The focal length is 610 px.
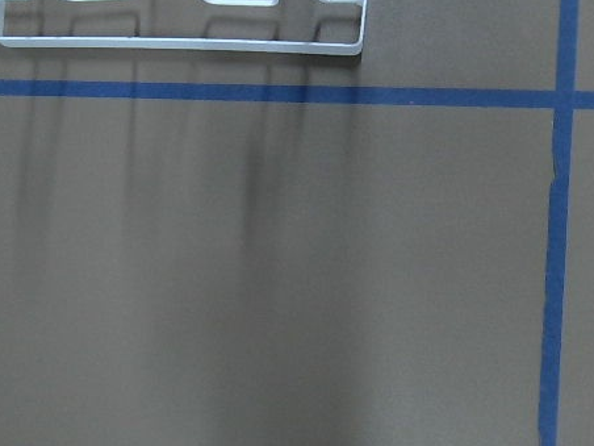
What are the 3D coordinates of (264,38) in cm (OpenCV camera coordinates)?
(-1.9, -10.8, 35.7)

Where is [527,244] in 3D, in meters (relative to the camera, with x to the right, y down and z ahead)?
(0.127, 0.012, 0.341)

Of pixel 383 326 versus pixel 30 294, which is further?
pixel 30 294

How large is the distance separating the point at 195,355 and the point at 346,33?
8.19 inches

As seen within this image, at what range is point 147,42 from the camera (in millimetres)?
363

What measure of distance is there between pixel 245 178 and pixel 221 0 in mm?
106

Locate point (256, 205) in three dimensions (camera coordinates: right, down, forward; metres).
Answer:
(-0.024, -0.010, 0.357)

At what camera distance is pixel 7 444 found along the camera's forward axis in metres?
0.368

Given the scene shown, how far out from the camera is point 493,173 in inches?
13.53

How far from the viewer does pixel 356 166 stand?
35.2 centimetres

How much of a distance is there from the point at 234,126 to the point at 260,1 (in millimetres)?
75

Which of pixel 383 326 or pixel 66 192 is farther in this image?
pixel 66 192

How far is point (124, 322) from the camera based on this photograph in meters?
0.363

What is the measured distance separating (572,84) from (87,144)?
0.283 metres

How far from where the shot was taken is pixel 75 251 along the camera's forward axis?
368mm

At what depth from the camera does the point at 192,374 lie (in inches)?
14.09

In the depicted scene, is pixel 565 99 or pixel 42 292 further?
pixel 42 292

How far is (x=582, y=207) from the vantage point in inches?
13.31

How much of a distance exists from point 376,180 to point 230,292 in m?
0.107

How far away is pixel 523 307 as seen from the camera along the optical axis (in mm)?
340

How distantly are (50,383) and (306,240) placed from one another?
0.594 feet
